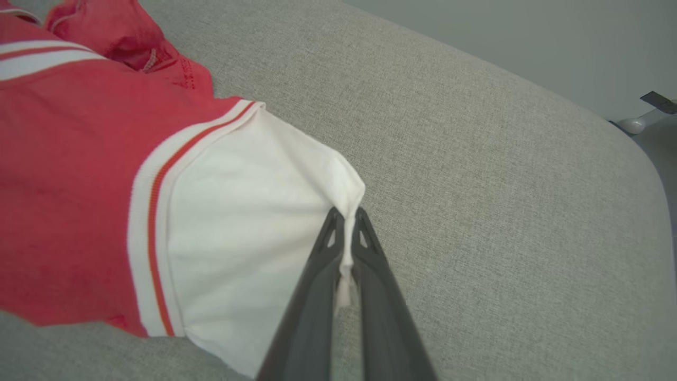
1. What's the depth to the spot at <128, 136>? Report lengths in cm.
13.2 centimeters or so.
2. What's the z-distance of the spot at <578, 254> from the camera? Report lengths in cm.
I'd estimate 19.4 centimeters.
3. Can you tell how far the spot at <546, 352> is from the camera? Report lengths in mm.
Depth: 166 millimeters.
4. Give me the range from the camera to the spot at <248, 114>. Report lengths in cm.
Its depth is about 14.8 centimeters.
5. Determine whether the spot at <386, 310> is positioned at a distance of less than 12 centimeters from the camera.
yep
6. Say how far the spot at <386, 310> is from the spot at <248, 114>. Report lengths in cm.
They're about 12.9 centimeters apart.
